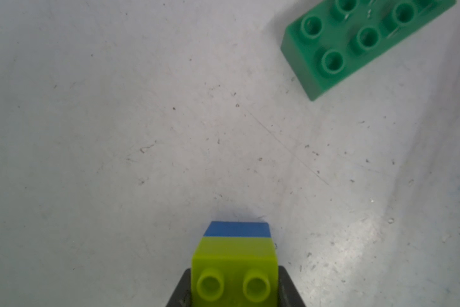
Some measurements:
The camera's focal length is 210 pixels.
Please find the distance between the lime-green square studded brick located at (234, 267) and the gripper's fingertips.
28 millimeters.

